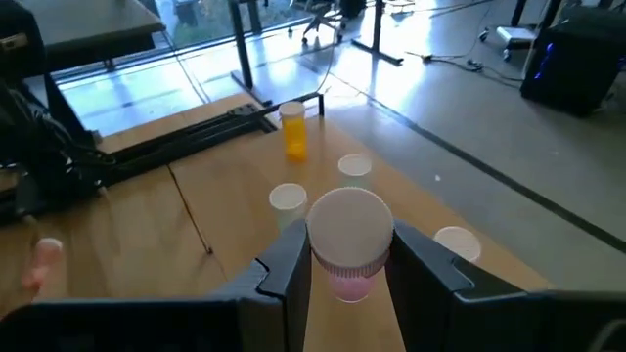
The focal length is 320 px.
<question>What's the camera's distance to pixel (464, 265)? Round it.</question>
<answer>7 centimeters.</answer>
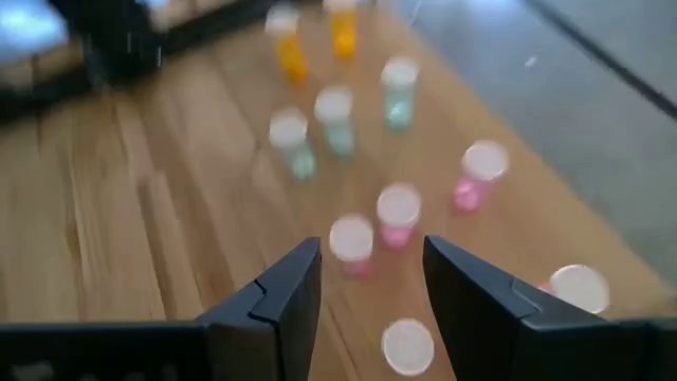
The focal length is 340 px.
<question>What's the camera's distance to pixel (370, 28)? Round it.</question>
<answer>37 centimeters.</answer>
